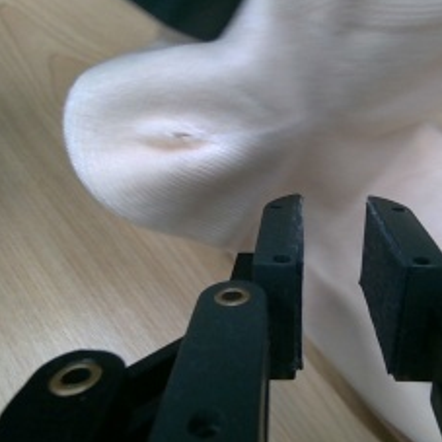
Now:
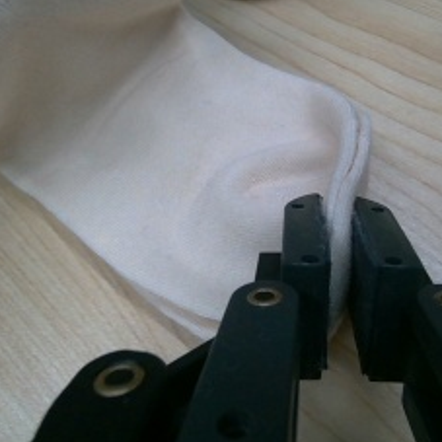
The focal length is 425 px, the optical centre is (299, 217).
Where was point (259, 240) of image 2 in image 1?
out of view
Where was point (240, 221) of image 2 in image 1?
out of view
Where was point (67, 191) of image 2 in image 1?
hidden
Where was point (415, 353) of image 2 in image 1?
on the gripper
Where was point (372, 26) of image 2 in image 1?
out of view
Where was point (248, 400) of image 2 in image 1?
on the gripper
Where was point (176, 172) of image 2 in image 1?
hidden
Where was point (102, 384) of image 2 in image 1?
on the gripper
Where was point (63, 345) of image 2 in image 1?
out of view
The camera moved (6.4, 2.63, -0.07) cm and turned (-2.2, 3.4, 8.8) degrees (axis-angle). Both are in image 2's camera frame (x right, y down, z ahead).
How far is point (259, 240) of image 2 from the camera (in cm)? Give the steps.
Same point in image 1: out of view, so can't triangulate
Depth ≈ 9.9 cm
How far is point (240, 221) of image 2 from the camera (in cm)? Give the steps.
Same point in image 1: out of view, so can't triangulate
Depth ≈ 10.2 cm
